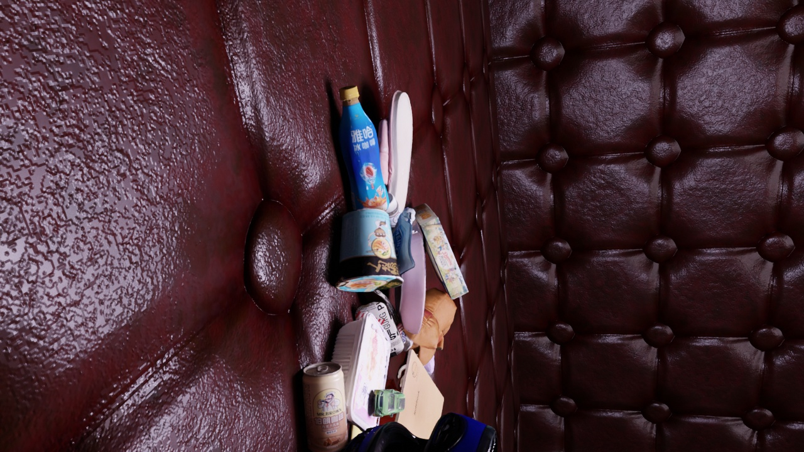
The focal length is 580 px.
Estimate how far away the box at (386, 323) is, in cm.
106.5
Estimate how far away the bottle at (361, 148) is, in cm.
96.8
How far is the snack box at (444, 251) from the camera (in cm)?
128.0
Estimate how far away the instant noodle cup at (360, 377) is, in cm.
93.3
